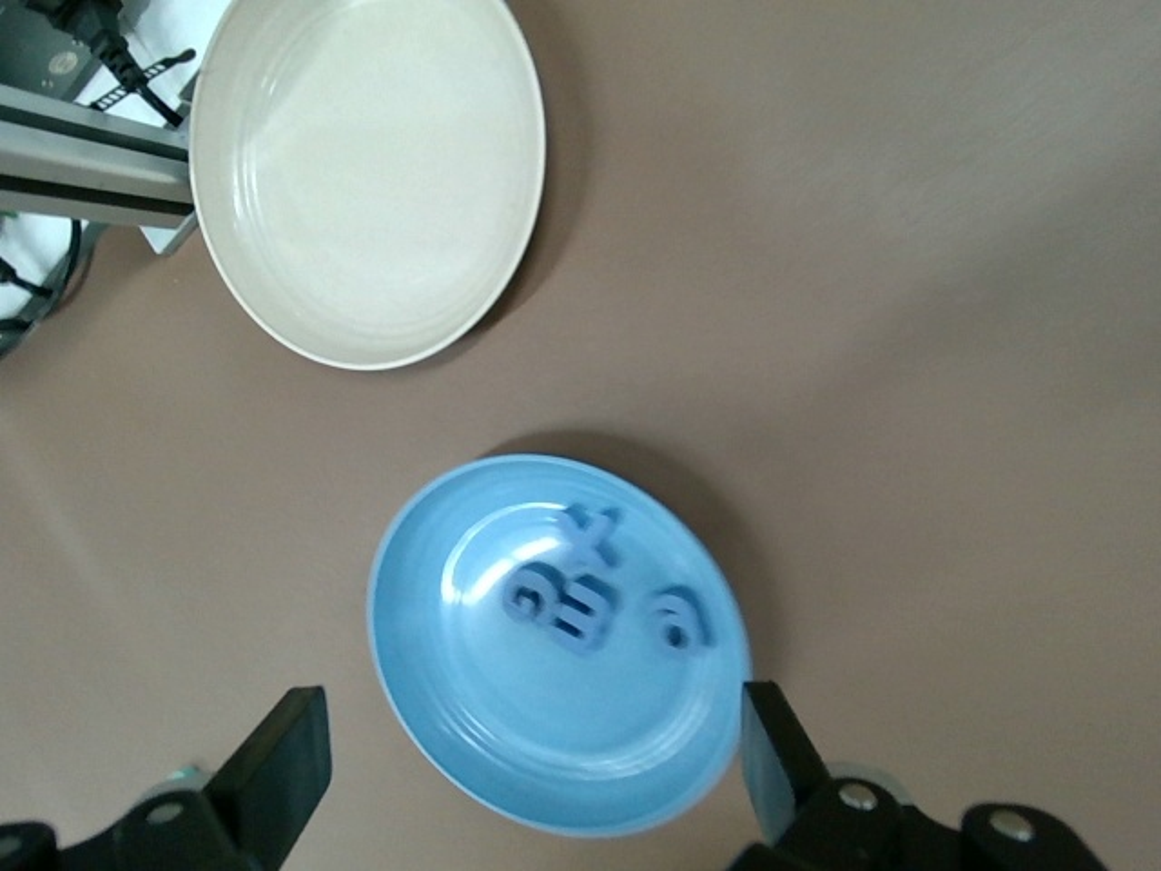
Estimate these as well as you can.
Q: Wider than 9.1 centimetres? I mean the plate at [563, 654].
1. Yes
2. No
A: 1.
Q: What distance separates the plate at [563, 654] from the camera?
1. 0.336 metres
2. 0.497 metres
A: 1.
